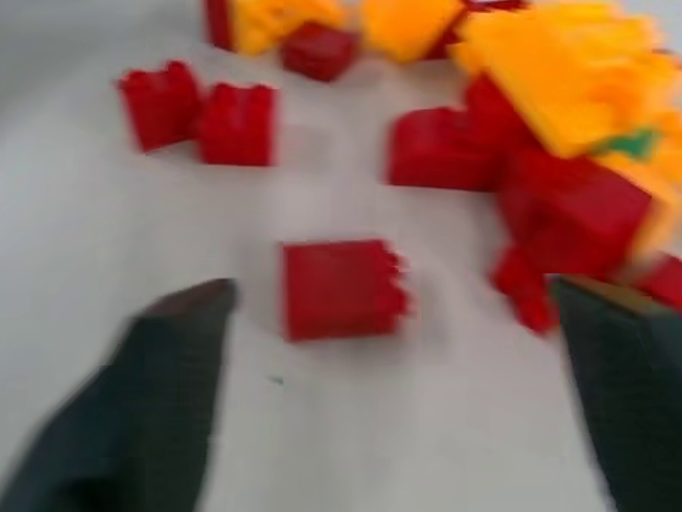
Prompt: Could you estimate how far the green block at <630, 143> is from the camera?
(A) 7.7 inches (B) 4.0 inches (C) 14.9 inches
Response: (A)

Prompt: Identify the one closer to the camera: pixel <320, 476> or pixel <679, 314>.
(A) pixel <679, 314> (B) pixel <320, 476>
Response: (A)

Prompt: Where along the depth axis is pixel <246, 125>, counting from the camera?
(A) 5.8 inches (B) 8.2 inches
Response: (B)

Prompt: How far does the camera sit from pixel <613, 304>?
(A) 9.7 inches (B) 3.1 inches (C) 1.8 inches (D) 5.5 inches
Response: (B)

Prompt: Find the depth of pixel <653, 340>.
(A) 2.7 inches (B) 6.5 inches (C) 4.2 inches (D) 1.8 inches
Response: (A)

